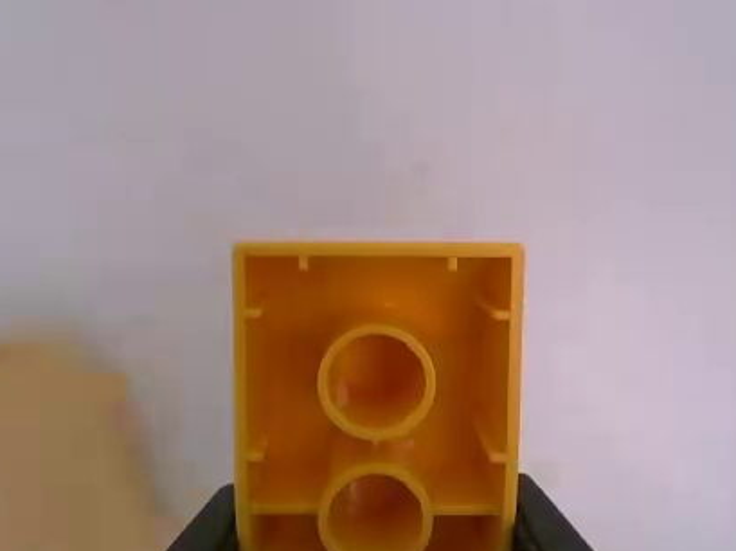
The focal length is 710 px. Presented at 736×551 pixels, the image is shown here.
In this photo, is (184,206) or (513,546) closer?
(513,546)

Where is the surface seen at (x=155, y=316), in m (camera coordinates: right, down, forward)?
(-0.070, 0.013, 0.231)

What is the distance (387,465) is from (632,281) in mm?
167

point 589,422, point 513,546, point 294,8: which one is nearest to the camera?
point 513,546

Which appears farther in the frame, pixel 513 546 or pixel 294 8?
pixel 294 8

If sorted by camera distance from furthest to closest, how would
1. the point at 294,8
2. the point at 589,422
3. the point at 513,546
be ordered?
the point at 294,8, the point at 589,422, the point at 513,546

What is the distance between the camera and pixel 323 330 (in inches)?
3.60

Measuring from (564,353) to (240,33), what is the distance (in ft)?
0.50

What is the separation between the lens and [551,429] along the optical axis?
0.725ft

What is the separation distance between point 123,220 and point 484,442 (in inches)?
7.16

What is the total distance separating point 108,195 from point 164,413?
7.5 centimetres

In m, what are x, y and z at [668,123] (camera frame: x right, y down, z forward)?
(0.100, -0.051, 0.232)

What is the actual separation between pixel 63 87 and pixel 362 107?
10.4 centimetres

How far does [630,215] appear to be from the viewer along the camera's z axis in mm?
229

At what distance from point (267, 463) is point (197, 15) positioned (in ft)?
0.65

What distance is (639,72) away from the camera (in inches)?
9.23

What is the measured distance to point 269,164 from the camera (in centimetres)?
23.6

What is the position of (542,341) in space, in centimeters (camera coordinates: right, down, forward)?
(5.6, 2.1, 22.5)

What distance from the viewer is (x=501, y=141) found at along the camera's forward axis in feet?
0.77

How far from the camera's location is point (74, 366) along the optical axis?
22.9 cm

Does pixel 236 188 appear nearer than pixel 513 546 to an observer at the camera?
No

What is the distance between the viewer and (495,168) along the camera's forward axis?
23.2 cm

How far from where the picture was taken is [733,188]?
0.23 m
